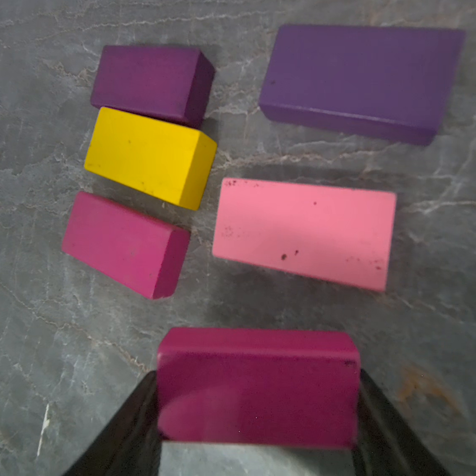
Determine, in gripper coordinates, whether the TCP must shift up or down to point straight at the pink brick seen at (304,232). up
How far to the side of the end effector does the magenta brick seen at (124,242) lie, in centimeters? 5.8 cm to the left
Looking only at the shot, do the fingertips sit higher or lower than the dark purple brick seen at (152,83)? lower
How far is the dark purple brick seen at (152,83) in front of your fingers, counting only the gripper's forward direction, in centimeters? about 7.6 cm
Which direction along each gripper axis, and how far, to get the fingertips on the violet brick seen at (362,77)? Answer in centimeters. 3.4 cm to the right, then 8.6 cm up, then 4.0 cm forward
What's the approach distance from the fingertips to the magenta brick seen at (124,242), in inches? about 1.7 in
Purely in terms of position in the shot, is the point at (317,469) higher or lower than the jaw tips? lower
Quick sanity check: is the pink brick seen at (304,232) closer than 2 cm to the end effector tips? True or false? false
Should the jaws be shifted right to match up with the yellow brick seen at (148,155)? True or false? false
